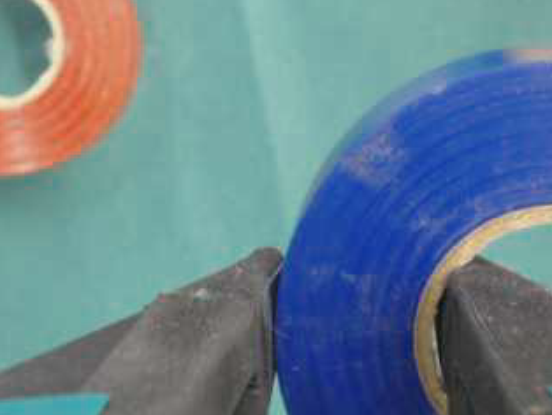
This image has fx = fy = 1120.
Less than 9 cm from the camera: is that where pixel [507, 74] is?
Nope.
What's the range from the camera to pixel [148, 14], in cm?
33.7 cm.
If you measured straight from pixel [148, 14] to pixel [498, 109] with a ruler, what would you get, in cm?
23.1 cm.
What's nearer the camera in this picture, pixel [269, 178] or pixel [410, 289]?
Pixel [410, 289].
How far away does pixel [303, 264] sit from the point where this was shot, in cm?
12.4 cm.
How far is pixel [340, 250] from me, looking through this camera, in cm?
12.3 cm.
